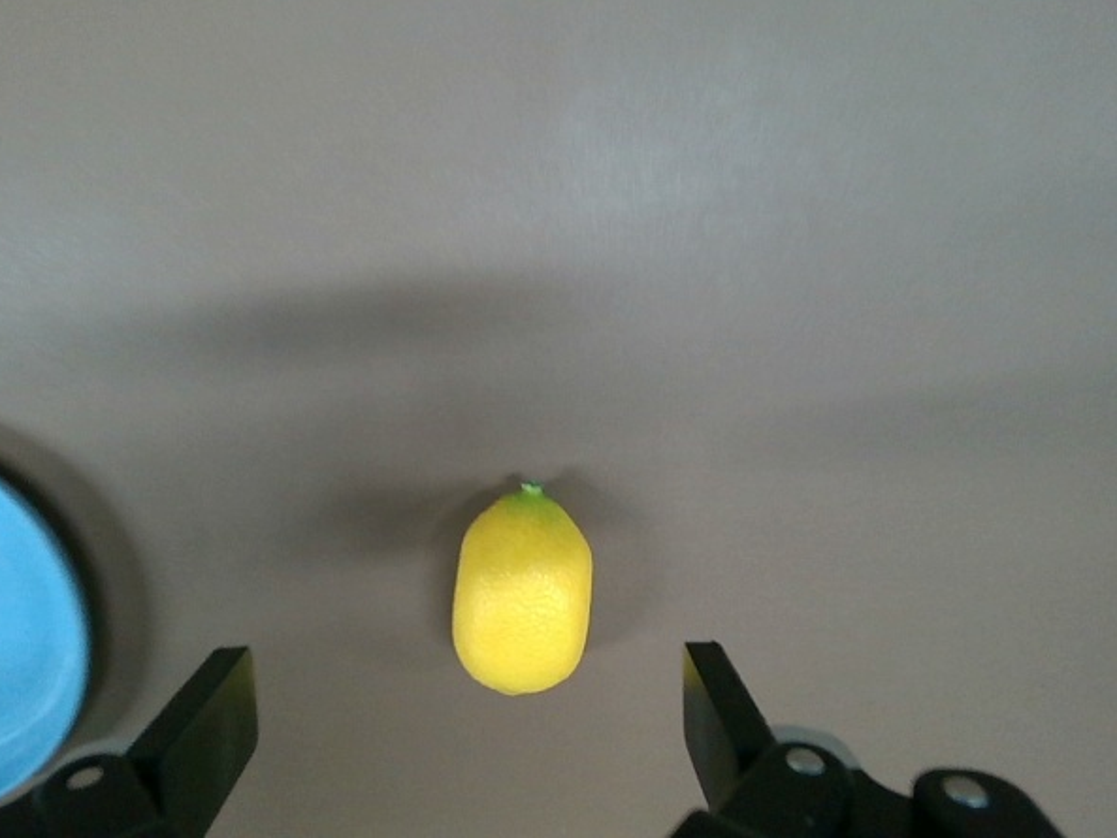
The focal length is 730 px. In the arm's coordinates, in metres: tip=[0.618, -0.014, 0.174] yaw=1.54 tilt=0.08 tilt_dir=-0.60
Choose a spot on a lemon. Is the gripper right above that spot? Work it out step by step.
Lemon: at (524, 575)
Spot straight below the gripper: (508, 448)
Error right in the image ~ 0.008 m
Error up in the image ~ -0.039 m
Image right, in the arm's axes = (cos(yaw), sin(yaw)) = (cos(1.54), sin(1.54)) = (0.031, 1.000)
Image up, in the arm's axes = (-sin(yaw), cos(yaw)) = (-1.000, 0.031)
Move = error right * image right + error up * image up = 0.008 * (0.031, 1.000) + (-0.039) * (-1.000, 0.031) = (0.039, 0.007) m
New position = tip + move = (0.618, -0.014) + (0.039, 0.007) = (0.657, -0.007) m
Distance to move = sqrt(0.039**2 + 0.007**2) = 0.040 m
Lined up (within 0.02 m)? 0.040 >= 0.02, so no
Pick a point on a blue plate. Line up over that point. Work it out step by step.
Blue plate: at (0, 639)
Spot straight below the gripper: (508, 448)
Error right in the image ~ -0.246 m
Error up in the image ~ -0.093 m
Image right, in the arm's axes = (cos(yaw), sin(yaw)) = (cos(1.54), sin(1.54)) = (0.031, 1.000)
Image up, in the arm's axes = (-sin(yaw), cos(yaw)) = (-1.000, 0.031)
Move = error right * image right + error up * image up = -0.246 * (0.031, 1.000) + (-0.093) * (-1.000, 0.031) = (0.085, -0.249) m
New position = tip + move = (0.618, -0.014) + (0.085, -0.249) = (0.703, -0.263) m
Distance to move = sqrt(0.085**2 + (-0.249)**2) = 0.263 m
Lined up to begin with (within 0.02 m)? 0.263 >= 0.02, so no
